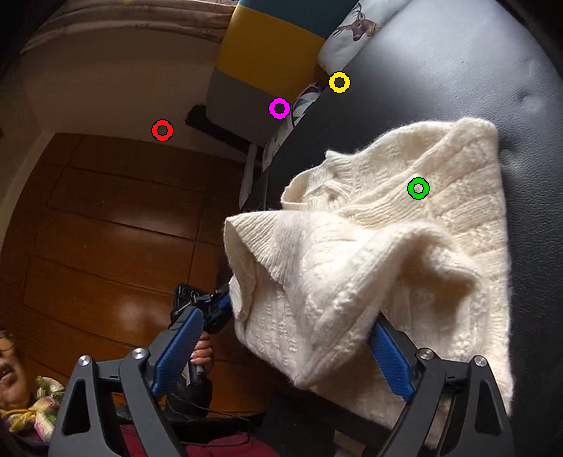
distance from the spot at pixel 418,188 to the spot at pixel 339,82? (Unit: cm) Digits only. 28.8
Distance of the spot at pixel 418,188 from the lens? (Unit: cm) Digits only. 11.7
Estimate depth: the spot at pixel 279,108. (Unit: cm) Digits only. 83.6
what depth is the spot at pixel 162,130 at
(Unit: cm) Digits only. 125.6
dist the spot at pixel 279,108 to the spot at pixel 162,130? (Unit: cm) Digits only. 98.8
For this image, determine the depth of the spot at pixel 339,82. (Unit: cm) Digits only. 27.7
